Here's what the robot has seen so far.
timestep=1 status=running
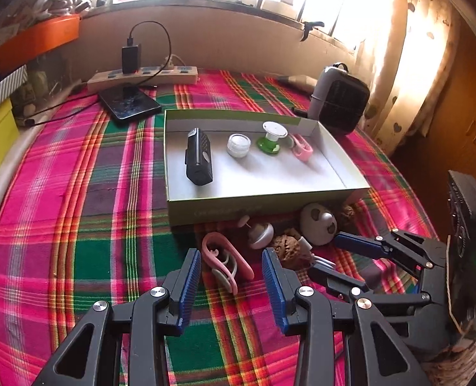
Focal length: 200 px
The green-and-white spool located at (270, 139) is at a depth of 0.25m.
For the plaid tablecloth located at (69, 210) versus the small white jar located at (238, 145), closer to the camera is the plaid tablecloth.
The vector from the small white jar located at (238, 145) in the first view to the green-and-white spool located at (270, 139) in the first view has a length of 0.05m.
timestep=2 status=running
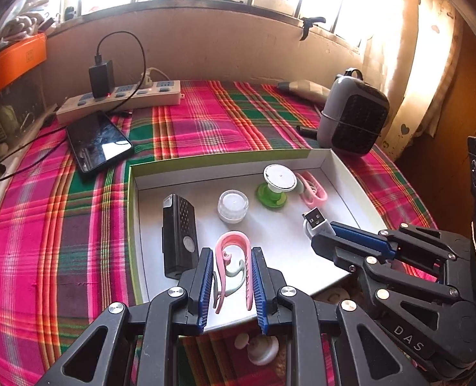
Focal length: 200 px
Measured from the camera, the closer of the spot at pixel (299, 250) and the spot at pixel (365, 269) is the spot at pixel (365, 269).
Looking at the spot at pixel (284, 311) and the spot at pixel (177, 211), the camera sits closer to the spot at pixel (284, 311).
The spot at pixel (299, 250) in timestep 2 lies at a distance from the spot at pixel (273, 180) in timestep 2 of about 0.07m.
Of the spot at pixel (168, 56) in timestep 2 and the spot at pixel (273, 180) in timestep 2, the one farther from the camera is the spot at pixel (168, 56) in timestep 2.
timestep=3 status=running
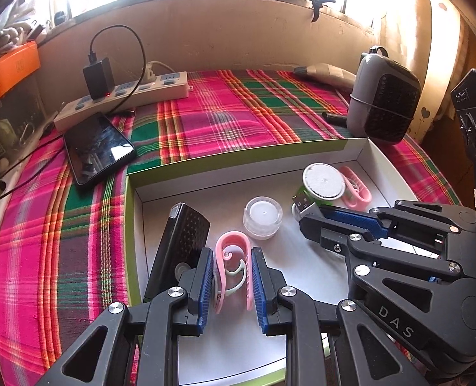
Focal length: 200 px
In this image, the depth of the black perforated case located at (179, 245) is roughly 0.11m.
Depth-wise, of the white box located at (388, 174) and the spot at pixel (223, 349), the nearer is the spot at pixel (223, 349).
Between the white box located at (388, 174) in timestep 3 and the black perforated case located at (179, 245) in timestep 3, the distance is 0.21m.
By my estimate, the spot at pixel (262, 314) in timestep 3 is 0.07m from the camera.
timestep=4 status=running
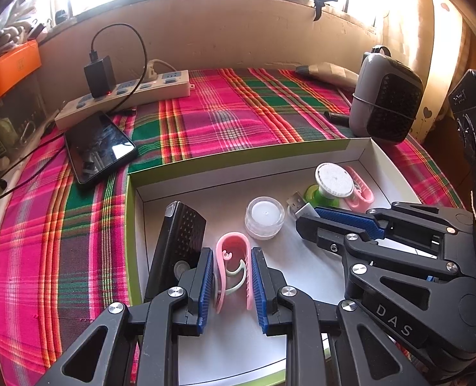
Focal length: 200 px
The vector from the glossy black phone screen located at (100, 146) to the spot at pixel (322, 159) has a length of 0.24m.
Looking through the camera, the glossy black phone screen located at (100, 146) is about 0.19m away.
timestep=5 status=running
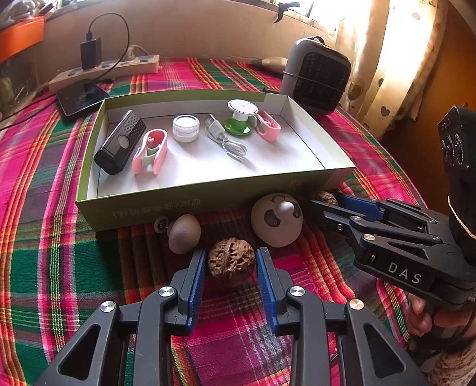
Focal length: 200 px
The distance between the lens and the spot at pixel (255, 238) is 0.14m.
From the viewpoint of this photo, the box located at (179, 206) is 0.13m away.
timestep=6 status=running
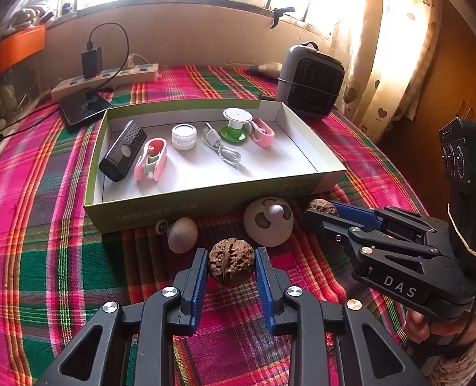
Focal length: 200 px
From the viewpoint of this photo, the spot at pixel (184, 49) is 0.44m away.
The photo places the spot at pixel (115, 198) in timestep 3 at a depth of 0.15m.
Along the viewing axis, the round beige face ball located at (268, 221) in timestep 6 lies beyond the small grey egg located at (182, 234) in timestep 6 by 0.02m.
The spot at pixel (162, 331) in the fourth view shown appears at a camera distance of 0.05m.
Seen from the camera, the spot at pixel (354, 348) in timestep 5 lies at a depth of 0.04m.
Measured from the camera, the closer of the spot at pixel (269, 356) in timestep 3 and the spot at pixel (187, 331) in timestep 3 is the spot at pixel (187, 331) in timestep 3.
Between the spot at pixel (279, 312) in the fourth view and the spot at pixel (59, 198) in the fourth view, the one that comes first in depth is the spot at pixel (279, 312) in the fourth view.
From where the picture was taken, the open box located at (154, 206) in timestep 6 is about 0.13m away.
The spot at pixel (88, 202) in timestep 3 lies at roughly 0.15m from the camera.
